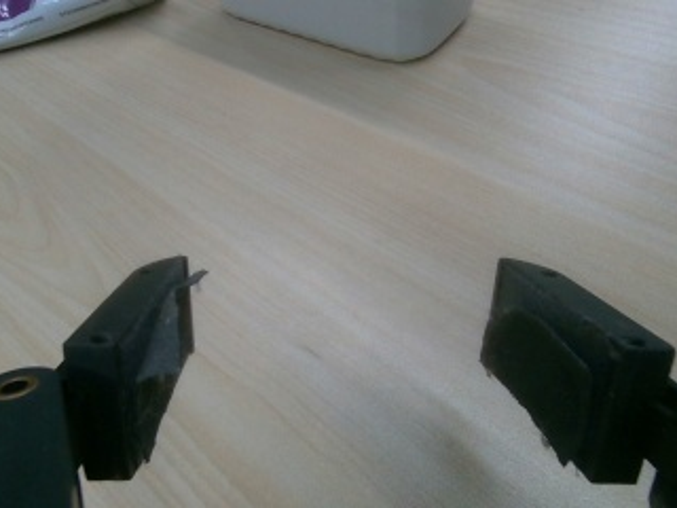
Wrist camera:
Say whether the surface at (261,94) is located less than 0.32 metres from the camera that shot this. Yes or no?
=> Yes.
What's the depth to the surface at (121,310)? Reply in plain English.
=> The depth of the surface at (121,310) is 0.071 metres.
